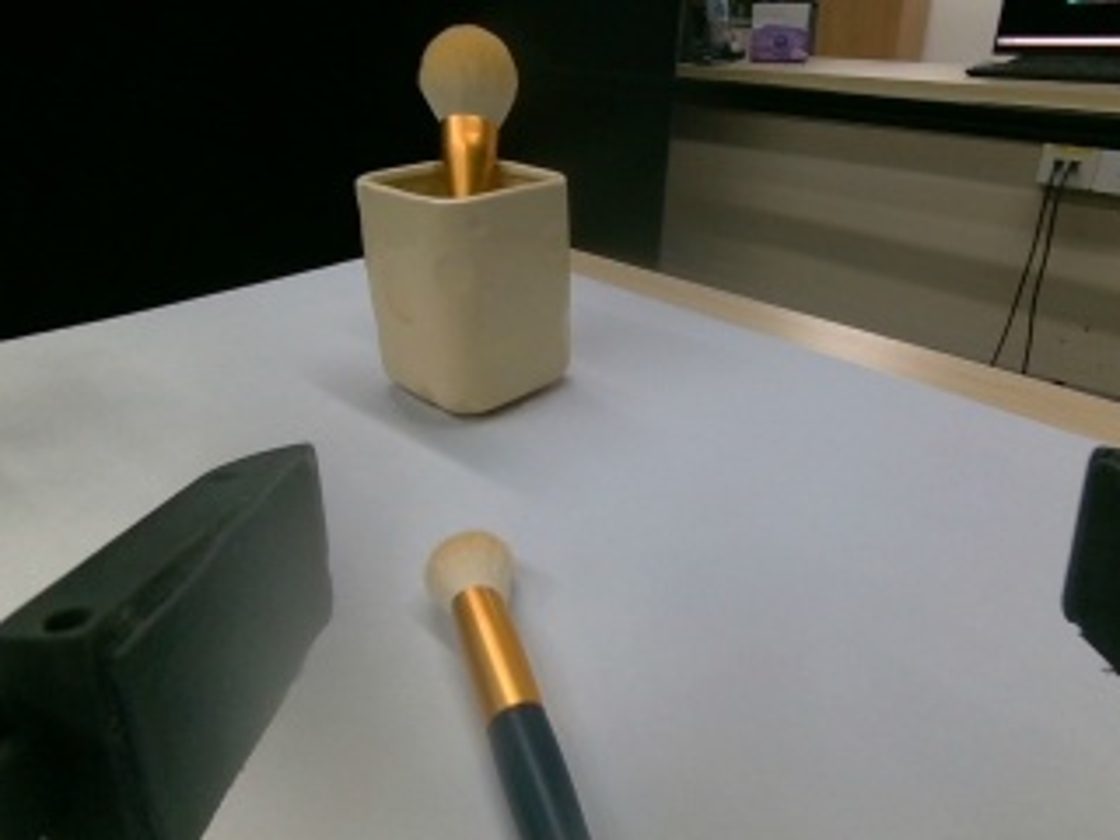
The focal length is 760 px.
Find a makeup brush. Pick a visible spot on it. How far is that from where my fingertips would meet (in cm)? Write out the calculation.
Where the fingertips would meet: at (684, 463), depth ~ 11.2 cm
Makeup brush: at (470, 75), depth ~ 37.4 cm
Forward = object depth - fingertip depth = 37.4 - 11.2 = 26.2 cm
Right of the fingertips ~ -8.5 cm
Down from the fingertips ~ -17.6 cm
Straight-line distance = sqrt(forward**2 + right**2 + down**2) = sqrt(26.2**2 + (-8.5)**2 + (-17.6)**2) = 32.7 cm
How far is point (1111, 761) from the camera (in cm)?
20.6
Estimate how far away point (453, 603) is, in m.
0.237
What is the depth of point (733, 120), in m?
1.580
